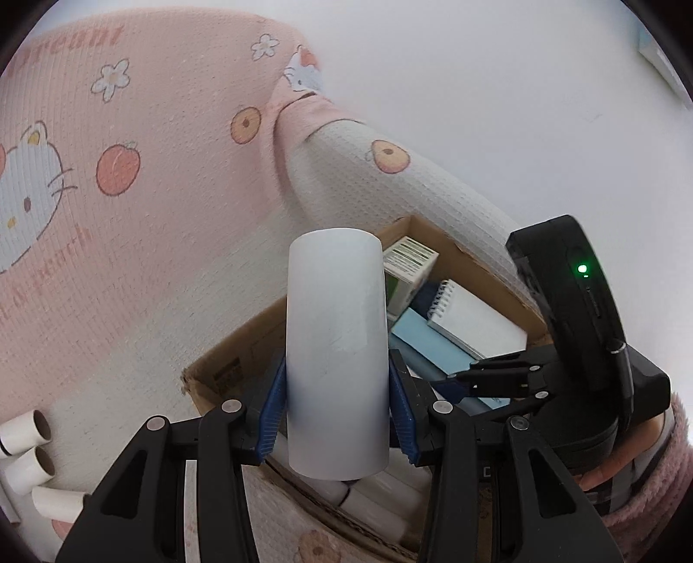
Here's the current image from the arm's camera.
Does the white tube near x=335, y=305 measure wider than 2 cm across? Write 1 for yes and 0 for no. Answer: 1
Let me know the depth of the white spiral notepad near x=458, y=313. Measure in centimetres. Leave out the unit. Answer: 27.9
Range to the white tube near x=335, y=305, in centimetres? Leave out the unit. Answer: 10.3
